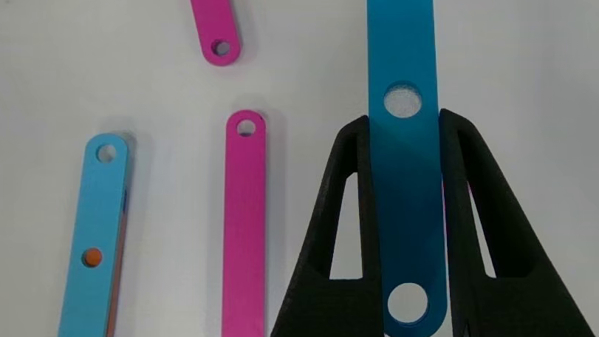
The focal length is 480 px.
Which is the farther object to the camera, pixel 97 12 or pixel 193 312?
pixel 97 12

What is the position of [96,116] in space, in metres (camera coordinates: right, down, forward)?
(-0.104, -0.027, 0.266)

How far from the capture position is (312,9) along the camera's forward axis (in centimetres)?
27.3

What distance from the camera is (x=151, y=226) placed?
0.845 feet

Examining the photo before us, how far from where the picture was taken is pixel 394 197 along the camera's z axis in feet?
0.414

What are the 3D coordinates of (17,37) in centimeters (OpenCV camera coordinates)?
(-14.7, -7.0, 27.4)

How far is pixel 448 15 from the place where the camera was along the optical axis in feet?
0.887

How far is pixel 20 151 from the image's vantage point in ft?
0.870

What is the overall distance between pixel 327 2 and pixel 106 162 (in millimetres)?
145

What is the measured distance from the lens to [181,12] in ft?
0.898

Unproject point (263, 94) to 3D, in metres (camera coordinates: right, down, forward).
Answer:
(-0.019, -0.040, 0.266)

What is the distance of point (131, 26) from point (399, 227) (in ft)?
0.689

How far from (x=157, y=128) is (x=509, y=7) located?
213mm

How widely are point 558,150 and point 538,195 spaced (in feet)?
0.097

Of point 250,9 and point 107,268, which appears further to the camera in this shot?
point 250,9

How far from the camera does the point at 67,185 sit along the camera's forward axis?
0.262 m

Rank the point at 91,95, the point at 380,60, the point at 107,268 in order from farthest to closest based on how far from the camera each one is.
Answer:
the point at 91,95 > the point at 107,268 > the point at 380,60

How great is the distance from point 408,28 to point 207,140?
0.502ft

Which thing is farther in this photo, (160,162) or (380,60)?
(160,162)

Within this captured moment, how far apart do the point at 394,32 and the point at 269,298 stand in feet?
0.529

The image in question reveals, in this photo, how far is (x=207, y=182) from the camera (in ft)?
0.853

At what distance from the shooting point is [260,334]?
236mm

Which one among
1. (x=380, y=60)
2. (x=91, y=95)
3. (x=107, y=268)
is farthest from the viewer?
(x=91, y=95)
